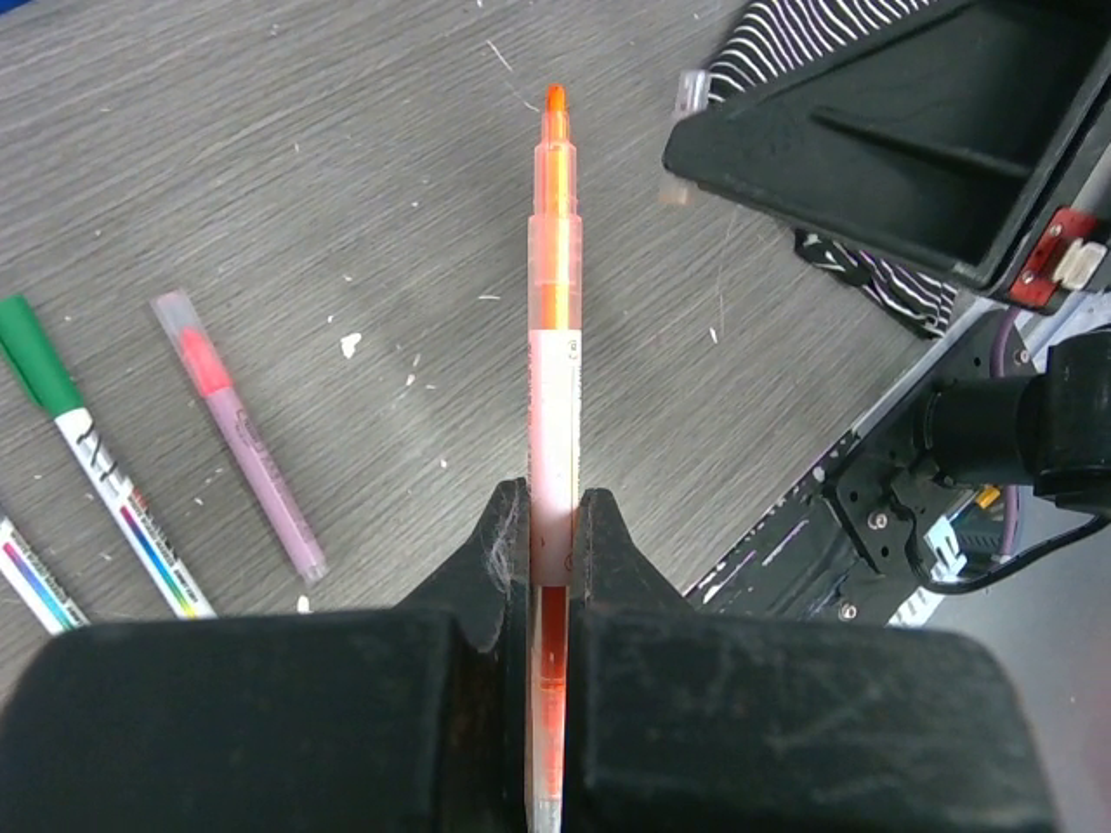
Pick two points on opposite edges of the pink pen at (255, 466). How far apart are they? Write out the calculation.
Actual span ≈ 11.9 cm
Edges: (166, 295), (316, 581)
Span in pixels = √((316 - 166)² + (581 - 295)²) = 323 px
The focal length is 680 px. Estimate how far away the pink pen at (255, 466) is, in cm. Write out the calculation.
Depth = focal length · actual span / span in pixels = 680 · 11.9 / 323 = 25.1 cm
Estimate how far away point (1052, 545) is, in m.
0.346
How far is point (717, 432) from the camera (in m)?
0.356
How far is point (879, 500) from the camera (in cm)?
39.1
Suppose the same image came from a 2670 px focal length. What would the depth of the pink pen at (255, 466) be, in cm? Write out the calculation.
Depth = focal length · actual span / span in pixels = 2670 · 11.9 / 323 = 98.4 cm
